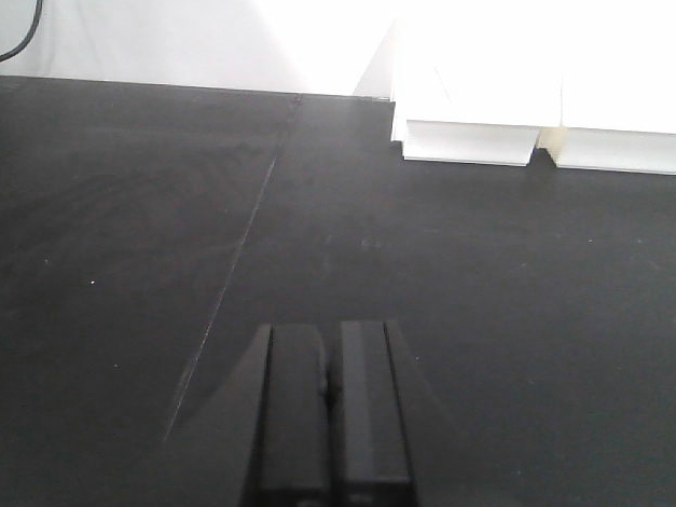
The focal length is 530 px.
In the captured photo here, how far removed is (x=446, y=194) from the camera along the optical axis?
50.6 cm

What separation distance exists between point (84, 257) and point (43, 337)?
0.284 ft

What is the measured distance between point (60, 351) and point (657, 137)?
55.0 centimetres

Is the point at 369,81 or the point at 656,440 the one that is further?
the point at 369,81

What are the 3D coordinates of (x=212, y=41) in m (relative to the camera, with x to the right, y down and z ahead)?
(-0.171, -0.290, 0.713)

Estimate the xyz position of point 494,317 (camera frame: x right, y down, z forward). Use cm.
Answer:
(10.6, 4.3, 36.5)

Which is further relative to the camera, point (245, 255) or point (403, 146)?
point (403, 146)

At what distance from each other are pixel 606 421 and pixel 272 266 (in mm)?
237

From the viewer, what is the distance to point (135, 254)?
410mm

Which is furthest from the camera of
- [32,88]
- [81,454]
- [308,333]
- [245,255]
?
[32,88]

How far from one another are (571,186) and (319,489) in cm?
52.2

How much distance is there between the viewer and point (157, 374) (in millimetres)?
314

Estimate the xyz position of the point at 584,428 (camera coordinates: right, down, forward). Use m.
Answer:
(0.133, 0.094, 0.295)

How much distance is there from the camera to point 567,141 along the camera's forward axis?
539 mm

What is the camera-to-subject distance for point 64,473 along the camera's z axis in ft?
0.855

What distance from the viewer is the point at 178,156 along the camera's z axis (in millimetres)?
557

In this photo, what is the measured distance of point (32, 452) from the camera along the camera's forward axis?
0.883ft

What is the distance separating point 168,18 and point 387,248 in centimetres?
49.2

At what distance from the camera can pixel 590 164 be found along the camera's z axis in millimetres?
556

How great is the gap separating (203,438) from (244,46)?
71.9 centimetres

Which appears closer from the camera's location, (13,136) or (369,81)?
(13,136)

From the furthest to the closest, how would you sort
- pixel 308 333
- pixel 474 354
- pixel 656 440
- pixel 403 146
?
pixel 403 146
pixel 474 354
pixel 656 440
pixel 308 333

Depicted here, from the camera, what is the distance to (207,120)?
0.643 m
